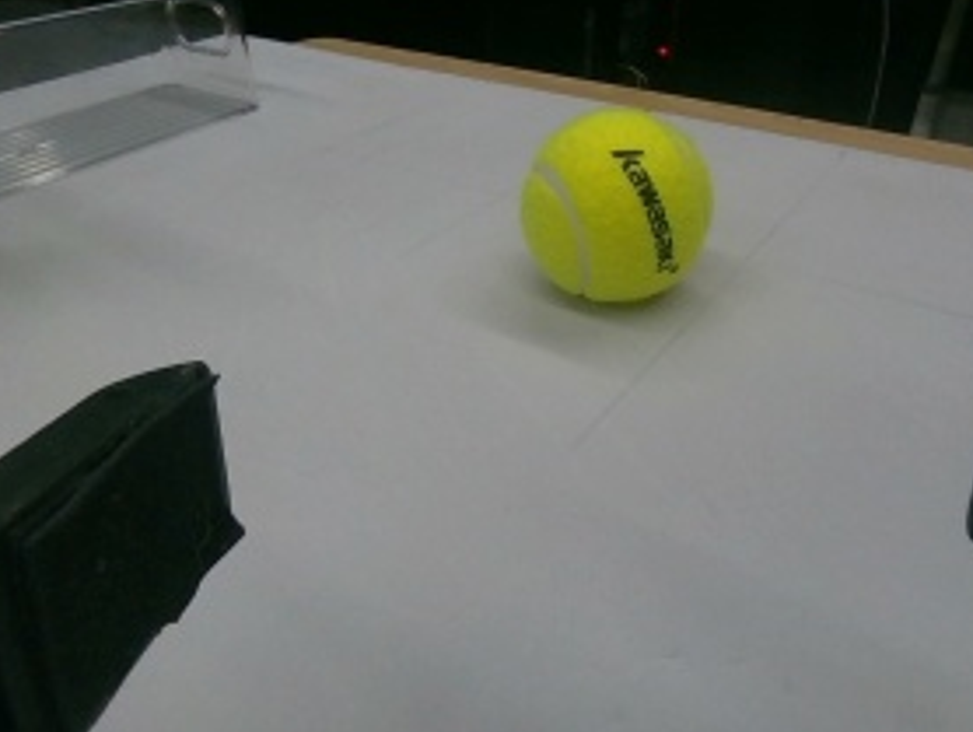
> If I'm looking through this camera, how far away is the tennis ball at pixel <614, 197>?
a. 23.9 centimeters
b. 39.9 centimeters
a
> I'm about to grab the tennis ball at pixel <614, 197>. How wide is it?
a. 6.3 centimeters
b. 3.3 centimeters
a
